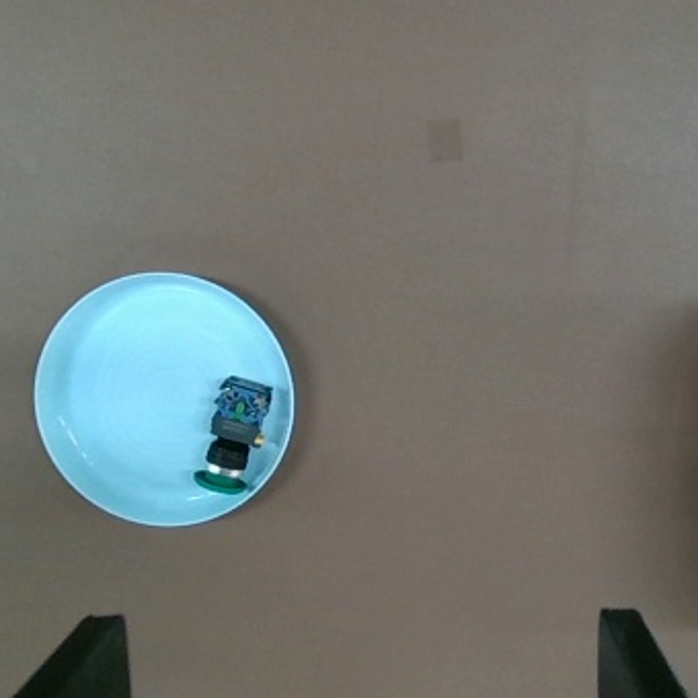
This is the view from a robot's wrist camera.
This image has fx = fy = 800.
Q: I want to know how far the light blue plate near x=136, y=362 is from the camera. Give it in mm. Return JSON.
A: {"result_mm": 574}
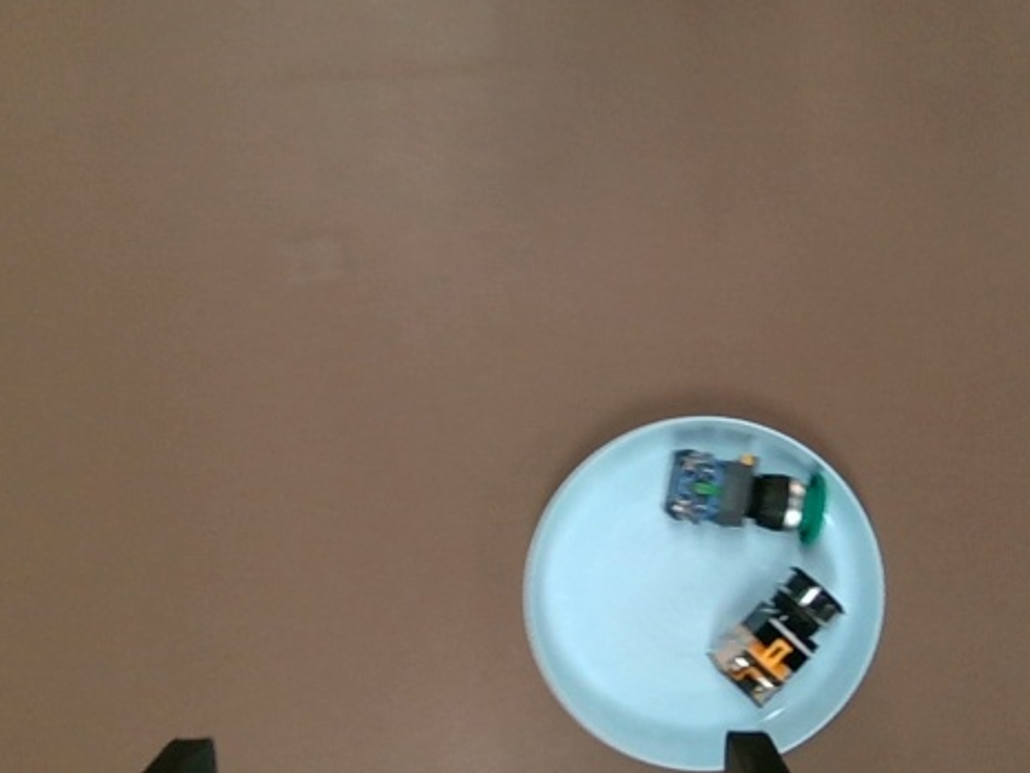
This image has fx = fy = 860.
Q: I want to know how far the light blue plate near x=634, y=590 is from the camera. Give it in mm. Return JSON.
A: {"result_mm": 454}
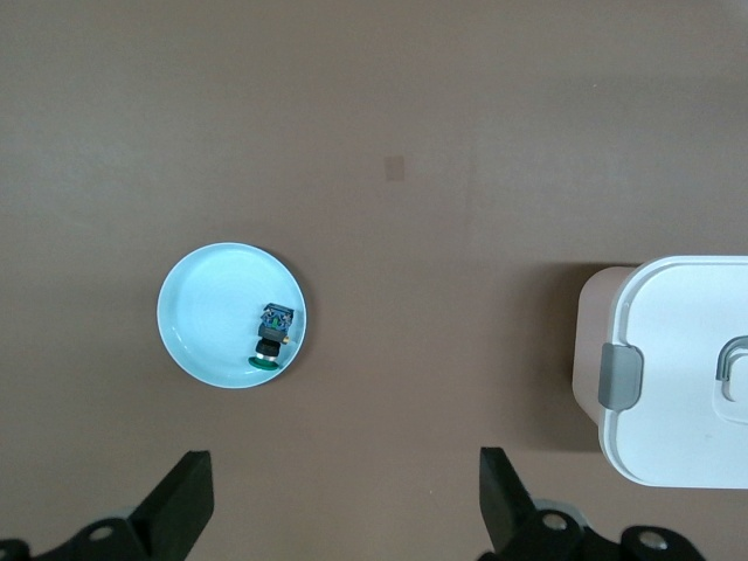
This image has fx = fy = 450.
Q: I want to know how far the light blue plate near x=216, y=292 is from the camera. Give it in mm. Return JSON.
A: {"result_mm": 569}
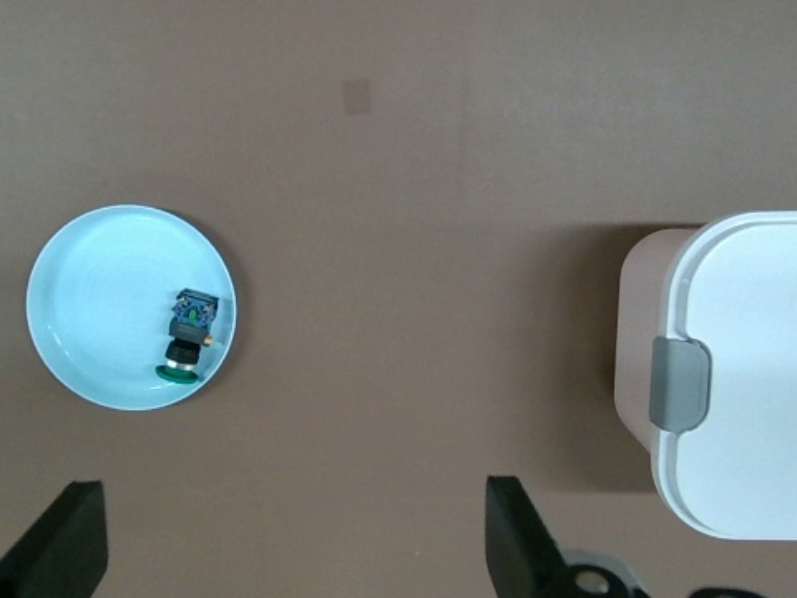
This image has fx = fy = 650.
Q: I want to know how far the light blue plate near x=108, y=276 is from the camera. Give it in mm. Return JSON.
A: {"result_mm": 574}
